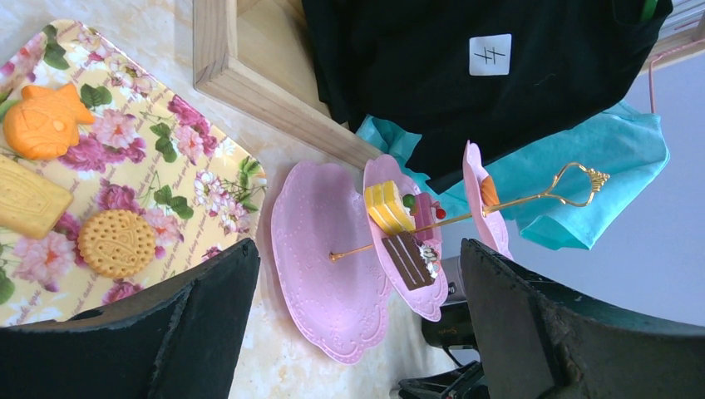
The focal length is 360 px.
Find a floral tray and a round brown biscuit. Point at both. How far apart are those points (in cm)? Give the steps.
Floral tray: at (153, 164), depth ≈ 29.3 cm
Round brown biscuit: at (115, 236), depth ≈ 24.2 cm
Difference in the image plane ≈ 5.4 cm
Depth difference = 29.3 − 24.2 = 5.1 cm
Distance = √(difference in the image plane² + depth difference²) = √(5.4² + 5.1²) = 7.4 cm
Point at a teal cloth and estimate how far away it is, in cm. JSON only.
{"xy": [615, 143], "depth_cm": 52.9}
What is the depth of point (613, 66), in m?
0.42
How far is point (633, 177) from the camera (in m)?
0.48
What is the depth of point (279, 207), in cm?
40.1
